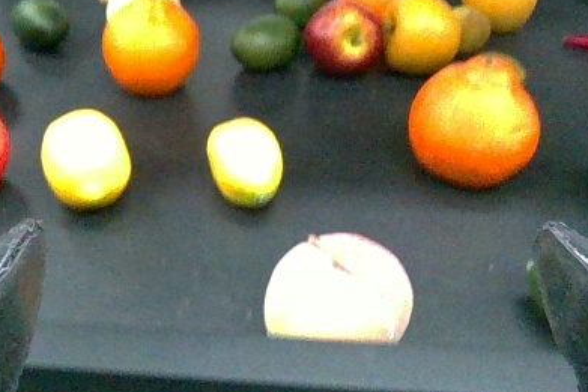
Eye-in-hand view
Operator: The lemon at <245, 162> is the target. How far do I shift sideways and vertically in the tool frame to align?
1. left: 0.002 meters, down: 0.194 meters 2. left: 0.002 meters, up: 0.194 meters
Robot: 1. left: 0.002 meters, down: 0.194 meters
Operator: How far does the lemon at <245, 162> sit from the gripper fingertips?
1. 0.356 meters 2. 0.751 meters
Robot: 1. 0.356 meters
